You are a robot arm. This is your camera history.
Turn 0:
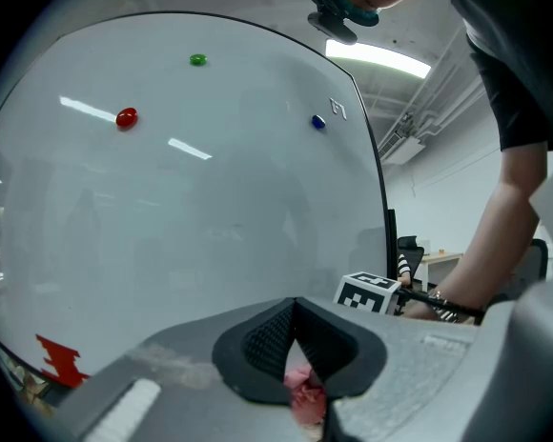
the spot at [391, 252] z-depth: 29.1 centimetres
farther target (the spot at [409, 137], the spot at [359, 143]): the spot at [409, 137]
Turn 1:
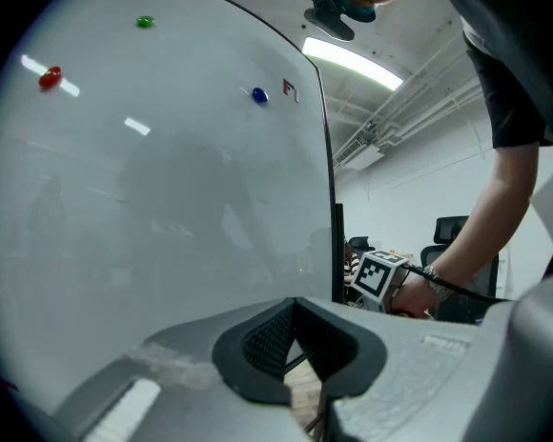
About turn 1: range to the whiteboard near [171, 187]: 12.8 centimetres
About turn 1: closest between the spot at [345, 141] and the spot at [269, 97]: the spot at [269, 97]
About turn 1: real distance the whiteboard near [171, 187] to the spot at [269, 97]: 23.5 centimetres
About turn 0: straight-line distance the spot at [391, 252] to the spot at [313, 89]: 44.0 centimetres
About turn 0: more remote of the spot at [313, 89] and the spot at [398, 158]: the spot at [398, 158]
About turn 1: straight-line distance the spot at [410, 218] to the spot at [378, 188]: 101.0 centimetres
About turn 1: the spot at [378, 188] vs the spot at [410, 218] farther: the spot at [378, 188]
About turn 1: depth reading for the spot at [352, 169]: 338.8 centimetres
